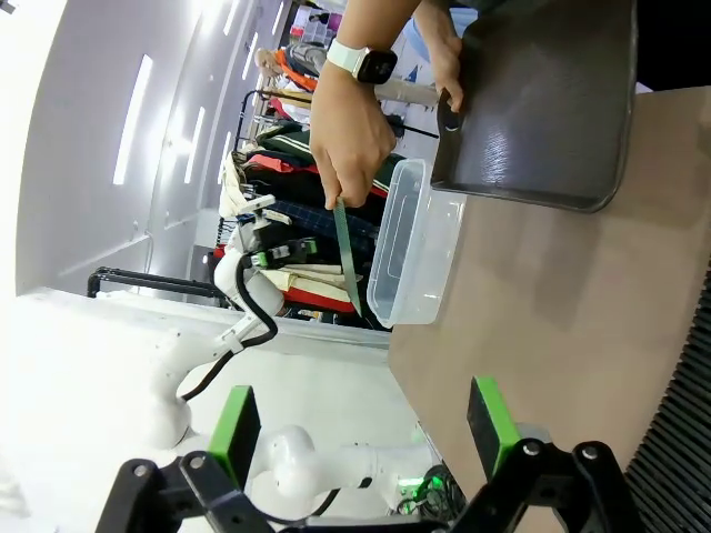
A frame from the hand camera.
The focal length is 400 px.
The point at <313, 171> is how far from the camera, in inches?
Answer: around 72.4 inches
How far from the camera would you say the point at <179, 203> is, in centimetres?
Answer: around 489.8 centimetres
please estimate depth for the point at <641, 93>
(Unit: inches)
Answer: around 12.8 inches
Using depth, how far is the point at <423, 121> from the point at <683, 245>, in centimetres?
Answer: around 374.4 centimetres
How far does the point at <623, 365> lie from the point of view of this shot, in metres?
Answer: around 0.323 metres
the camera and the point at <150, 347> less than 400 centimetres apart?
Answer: yes
